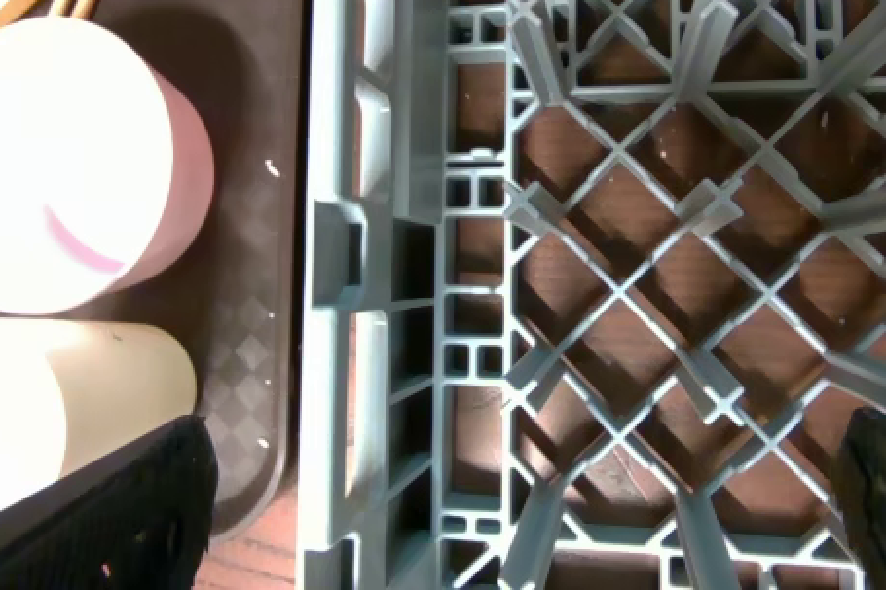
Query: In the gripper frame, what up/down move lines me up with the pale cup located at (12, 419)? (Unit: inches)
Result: Move the gripper 2.7in down.
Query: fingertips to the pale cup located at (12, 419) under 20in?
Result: Yes
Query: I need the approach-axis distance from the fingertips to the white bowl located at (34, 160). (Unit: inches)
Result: 7.9in.
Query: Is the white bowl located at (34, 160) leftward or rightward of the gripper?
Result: Left, judging by the image.
